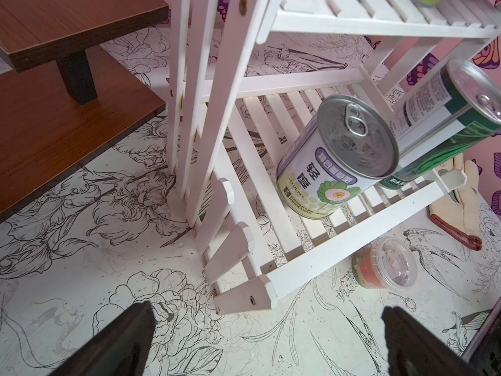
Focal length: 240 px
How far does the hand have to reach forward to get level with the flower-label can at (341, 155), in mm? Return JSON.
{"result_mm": 99}
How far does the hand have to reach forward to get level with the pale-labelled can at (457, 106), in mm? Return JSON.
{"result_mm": 146}
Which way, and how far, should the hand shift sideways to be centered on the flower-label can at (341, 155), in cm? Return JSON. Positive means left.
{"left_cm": -5.1}
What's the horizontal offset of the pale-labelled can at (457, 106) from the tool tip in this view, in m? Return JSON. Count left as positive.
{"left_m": -0.158}
